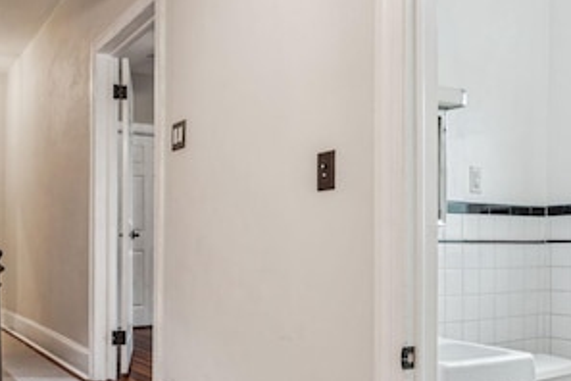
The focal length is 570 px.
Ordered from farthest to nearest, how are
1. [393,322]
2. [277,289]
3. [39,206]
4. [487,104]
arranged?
[39,206], [487,104], [277,289], [393,322]

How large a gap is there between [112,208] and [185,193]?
100cm

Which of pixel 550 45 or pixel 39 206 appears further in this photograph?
pixel 39 206

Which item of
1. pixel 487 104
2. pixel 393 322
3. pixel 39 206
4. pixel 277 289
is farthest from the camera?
pixel 39 206

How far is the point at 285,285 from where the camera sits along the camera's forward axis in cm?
188

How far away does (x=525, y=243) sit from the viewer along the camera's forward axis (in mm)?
3313

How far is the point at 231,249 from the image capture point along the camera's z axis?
214 cm

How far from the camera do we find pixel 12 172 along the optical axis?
15.9ft

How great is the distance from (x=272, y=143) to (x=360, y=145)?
40cm

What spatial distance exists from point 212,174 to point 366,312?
924 millimetres

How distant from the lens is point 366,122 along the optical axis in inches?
65.2

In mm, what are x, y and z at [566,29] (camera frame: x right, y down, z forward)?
(1382, -799, 3432)

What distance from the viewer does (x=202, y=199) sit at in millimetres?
2325

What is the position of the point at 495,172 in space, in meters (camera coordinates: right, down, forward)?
(1.02, -0.07, 3.23)

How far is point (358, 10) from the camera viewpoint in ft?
5.62

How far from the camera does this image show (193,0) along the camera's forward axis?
2.49 metres

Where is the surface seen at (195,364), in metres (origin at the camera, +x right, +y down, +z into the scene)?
(-0.38, 0.72, 2.31)

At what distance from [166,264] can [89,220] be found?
36.8 inches

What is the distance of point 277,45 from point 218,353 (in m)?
1.14

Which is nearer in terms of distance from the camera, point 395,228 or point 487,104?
point 395,228

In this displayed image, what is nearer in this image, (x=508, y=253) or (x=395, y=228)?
(x=395, y=228)

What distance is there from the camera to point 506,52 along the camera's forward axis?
3.29 meters

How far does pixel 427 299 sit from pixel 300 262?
1.34 ft
